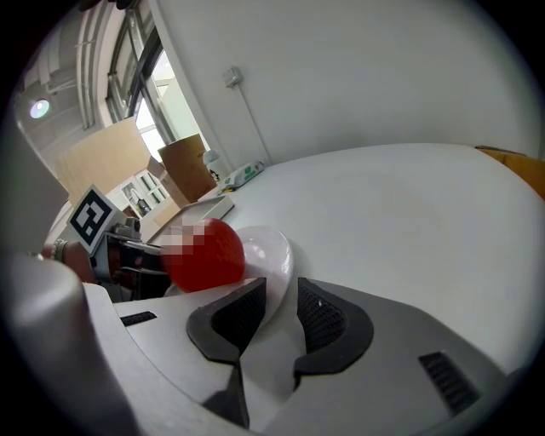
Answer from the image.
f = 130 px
Q1. I'd like the distance from the camera to point column 224, row 166. [inches] Tell me briefly.
A1. Point column 224, row 166 sits 23 in from the camera.

Q2. What's the depth to point column 345, row 201? [inches] Answer in a sentence.
A2. The camera sees point column 345, row 201 at a depth of 7 in.

Q3. Estimate the distance from the camera to point column 377, row 189. [inches] Answer in a sentence.
A3. The z-distance from the camera to point column 377, row 189 is 7 in.

Q4. Which is the far one, point column 221, row 270 or point column 248, row 184? Answer in a sentence.
A4. Of point column 221, row 270 and point column 248, row 184, the one farther from the camera is point column 248, row 184.

Q5. Now find how far point column 311, row 237 is from point column 376, row 283. [inches] Answer in a sentence.
A5. From point column 376, row 283 to point column 311, row 237 it is 3 in.

